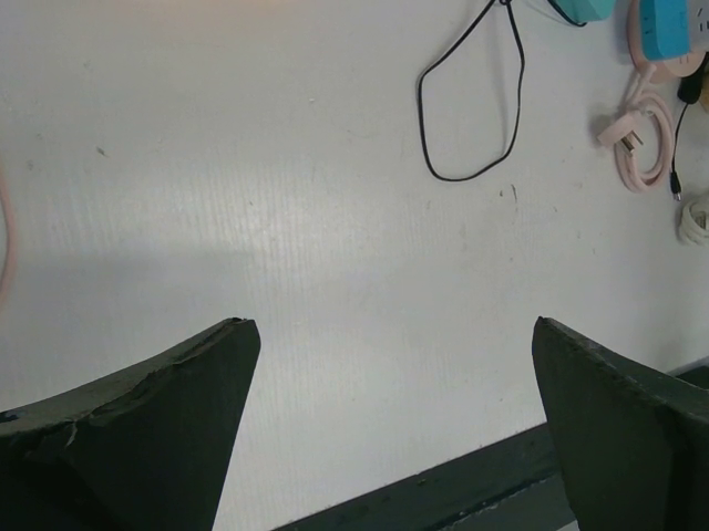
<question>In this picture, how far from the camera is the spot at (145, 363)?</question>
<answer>108mm</answer>
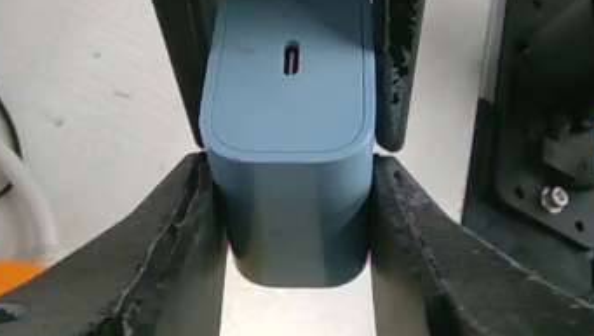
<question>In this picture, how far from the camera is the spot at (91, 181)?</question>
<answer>287mm</answer>
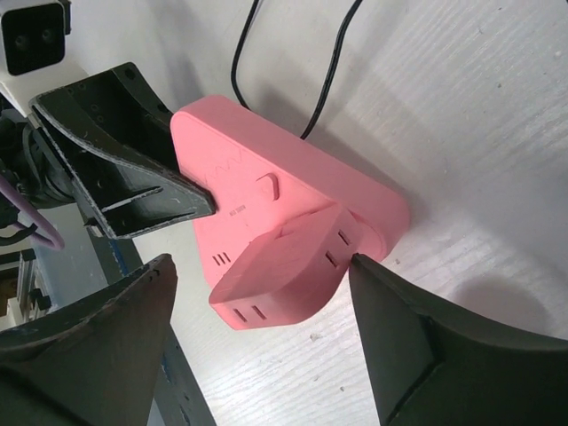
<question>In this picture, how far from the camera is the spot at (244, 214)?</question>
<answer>210mm</answer>
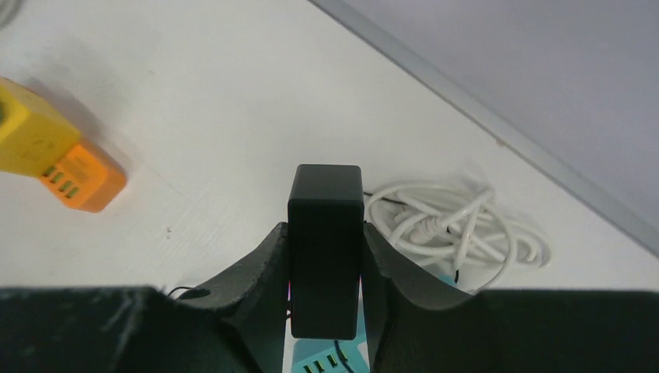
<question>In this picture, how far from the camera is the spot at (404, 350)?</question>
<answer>61mm</answer>
